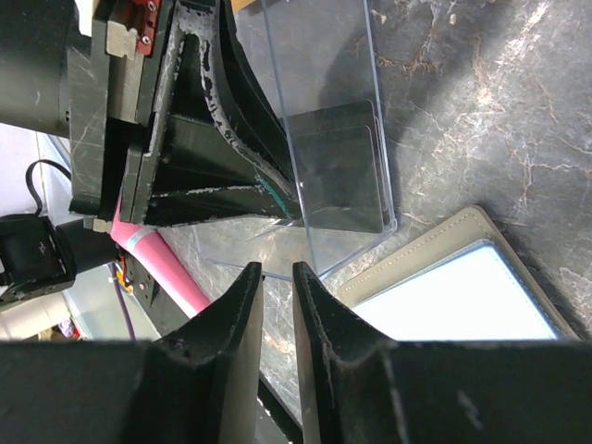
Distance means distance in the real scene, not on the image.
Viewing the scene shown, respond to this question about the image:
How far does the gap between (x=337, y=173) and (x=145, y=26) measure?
12.0 centimetres

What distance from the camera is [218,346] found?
0.239 ft

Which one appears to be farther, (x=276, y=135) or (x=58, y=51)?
(x=276, y=135)

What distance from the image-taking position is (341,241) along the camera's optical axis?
211 mm

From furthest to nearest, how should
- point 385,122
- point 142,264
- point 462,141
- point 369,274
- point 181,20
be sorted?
point 142,264, point 369,274, point 385,122, point 462,141, point 181,20

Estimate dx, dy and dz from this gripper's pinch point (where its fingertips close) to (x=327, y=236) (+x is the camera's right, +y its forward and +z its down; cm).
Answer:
(2.3, 5.9, -1.0)

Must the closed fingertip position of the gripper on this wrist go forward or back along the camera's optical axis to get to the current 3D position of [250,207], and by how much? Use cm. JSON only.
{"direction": "forward", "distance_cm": 3.5}

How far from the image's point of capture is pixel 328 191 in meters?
0.203

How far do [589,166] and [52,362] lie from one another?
165 millimetres

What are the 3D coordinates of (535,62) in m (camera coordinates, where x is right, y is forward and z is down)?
(0.084, 0.142, -0.056)

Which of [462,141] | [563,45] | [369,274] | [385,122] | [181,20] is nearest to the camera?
[181,20]

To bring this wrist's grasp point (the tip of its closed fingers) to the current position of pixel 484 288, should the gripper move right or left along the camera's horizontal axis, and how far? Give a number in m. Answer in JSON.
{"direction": "right", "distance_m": 0.085}

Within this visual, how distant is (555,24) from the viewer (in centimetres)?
13.5

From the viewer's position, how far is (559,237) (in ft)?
0.503

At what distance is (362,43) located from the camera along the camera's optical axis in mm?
187

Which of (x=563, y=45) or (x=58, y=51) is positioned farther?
(x=563, y=45)

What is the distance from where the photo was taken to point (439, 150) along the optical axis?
0.176 m

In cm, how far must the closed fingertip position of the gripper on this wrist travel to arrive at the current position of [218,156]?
4.9

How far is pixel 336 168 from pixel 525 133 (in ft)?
0.274

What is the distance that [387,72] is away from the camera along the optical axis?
182 mm

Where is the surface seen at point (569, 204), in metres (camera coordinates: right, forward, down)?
(0.099, 0.148, -0.006)

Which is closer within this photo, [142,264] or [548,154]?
[548,154]

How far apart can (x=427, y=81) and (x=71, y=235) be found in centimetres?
42.0

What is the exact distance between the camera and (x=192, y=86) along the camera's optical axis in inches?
4.85

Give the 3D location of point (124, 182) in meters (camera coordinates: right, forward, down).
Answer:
(-0.062, 0.142, -0.014)

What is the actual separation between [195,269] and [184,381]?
35.2cm

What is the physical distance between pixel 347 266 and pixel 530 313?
0.319 feet
